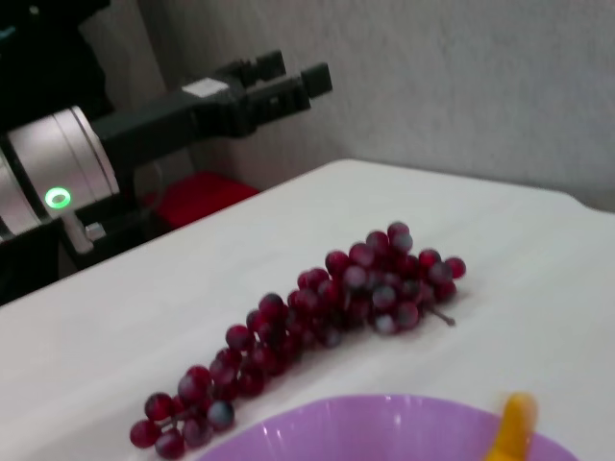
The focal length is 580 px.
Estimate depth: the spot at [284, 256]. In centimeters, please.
56.9 centimetres
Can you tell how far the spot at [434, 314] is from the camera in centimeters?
44.1 centimetres
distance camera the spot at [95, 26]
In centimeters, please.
109.9 centimetres
